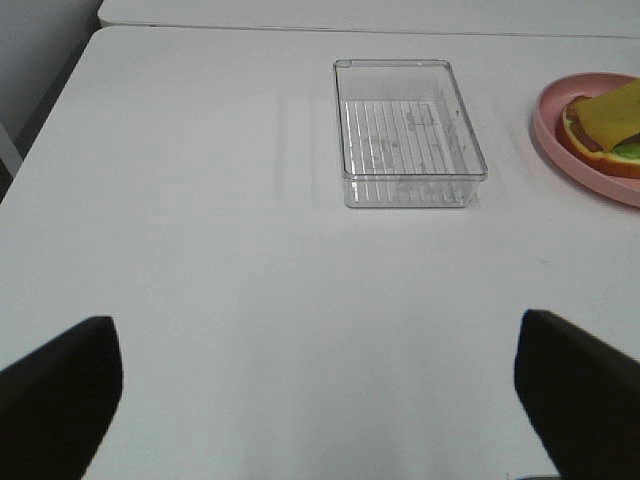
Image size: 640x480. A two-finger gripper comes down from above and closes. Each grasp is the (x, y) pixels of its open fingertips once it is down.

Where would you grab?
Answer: [[434, 127], [473, 124]]

